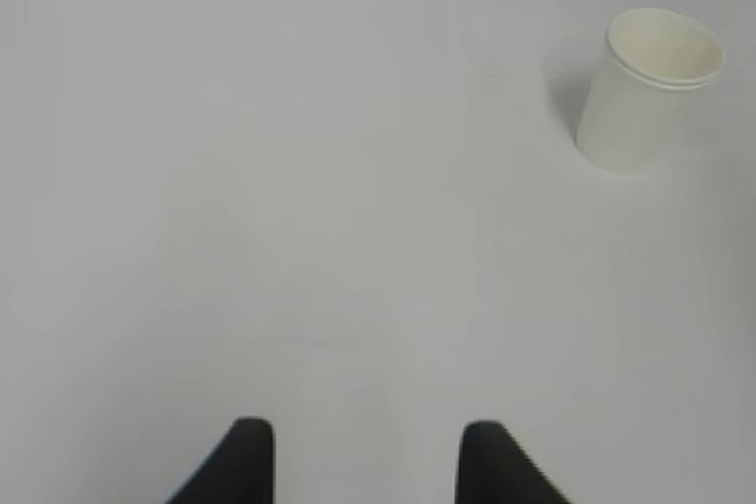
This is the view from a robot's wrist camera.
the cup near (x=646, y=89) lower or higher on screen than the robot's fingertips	higher
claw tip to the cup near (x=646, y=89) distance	39.8 cm
